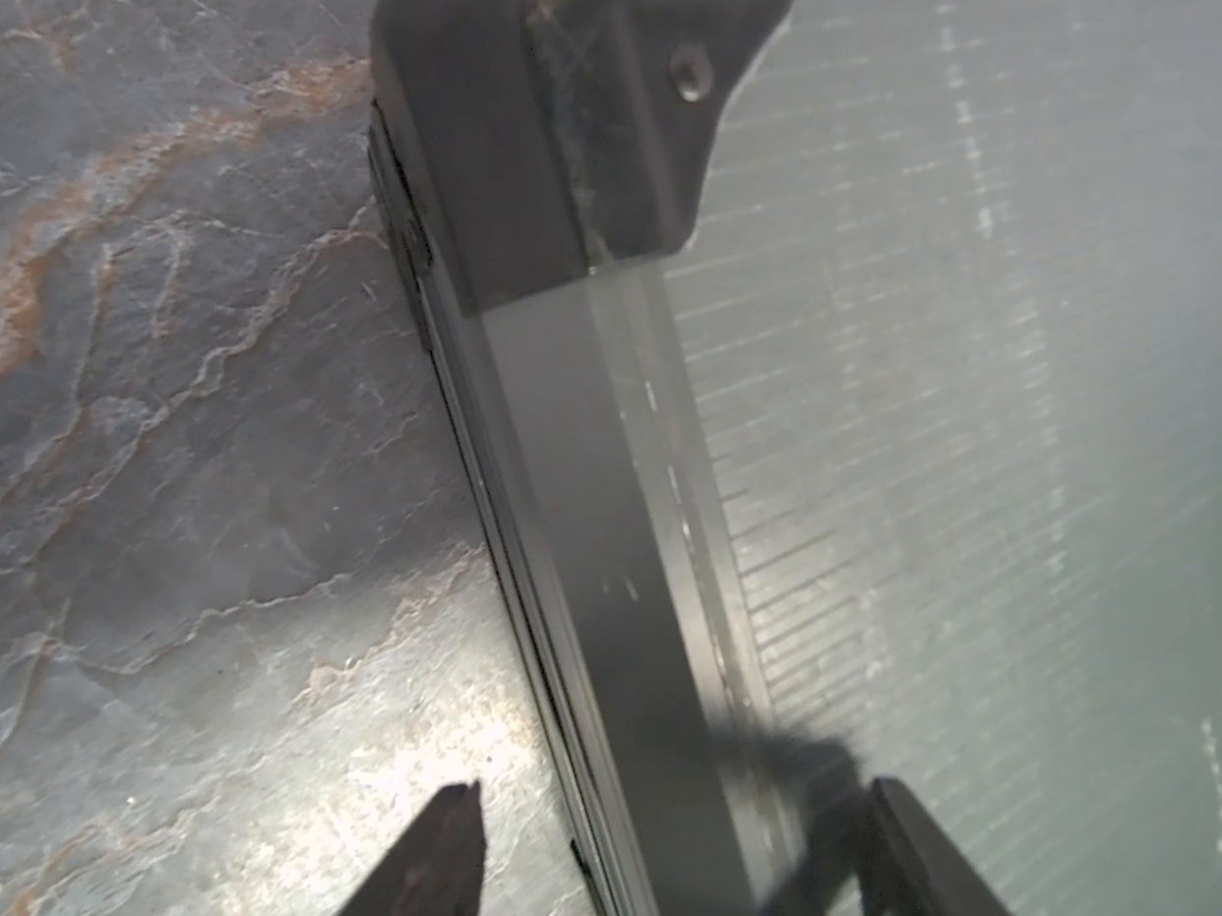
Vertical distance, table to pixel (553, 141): 10.2 centimetres
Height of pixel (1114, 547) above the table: 9.9 centimetres
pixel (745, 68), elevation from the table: 10.0 centimetres
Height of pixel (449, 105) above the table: 9.6 centimetres
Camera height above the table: 17.4 centimetres
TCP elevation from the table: 8.8 centimetres
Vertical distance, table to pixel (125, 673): 0.0 centimetres
